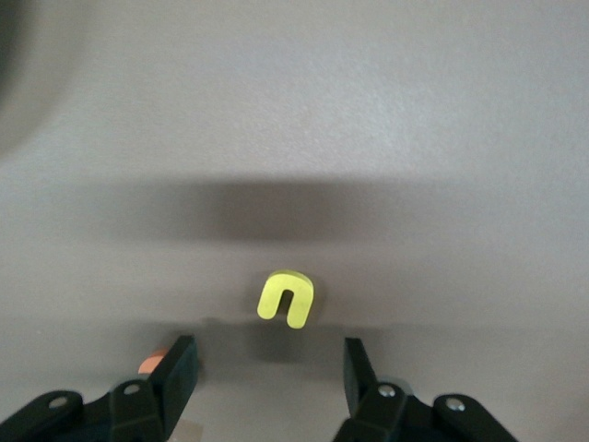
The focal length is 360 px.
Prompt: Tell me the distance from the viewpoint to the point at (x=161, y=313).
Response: about 7.0 inches

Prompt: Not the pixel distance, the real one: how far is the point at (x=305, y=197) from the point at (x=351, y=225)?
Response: about 1.0 inches

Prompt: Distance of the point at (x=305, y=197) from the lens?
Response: about 6.5 inches

